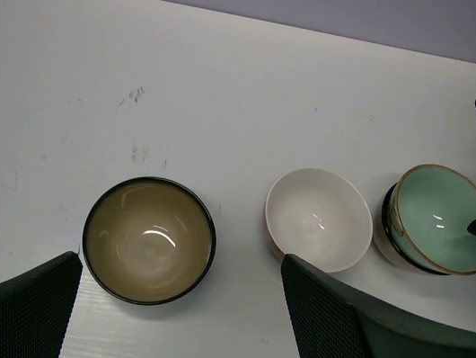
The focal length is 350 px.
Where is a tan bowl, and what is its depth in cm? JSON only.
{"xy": [150, 238], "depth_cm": 37.8}
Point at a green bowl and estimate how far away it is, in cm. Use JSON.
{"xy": [433, 206], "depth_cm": 40.2}
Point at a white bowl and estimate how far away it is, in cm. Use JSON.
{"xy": [317, 216], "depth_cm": 41.1}
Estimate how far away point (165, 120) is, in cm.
44.8
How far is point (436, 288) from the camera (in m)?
0.418
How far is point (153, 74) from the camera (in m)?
0.470
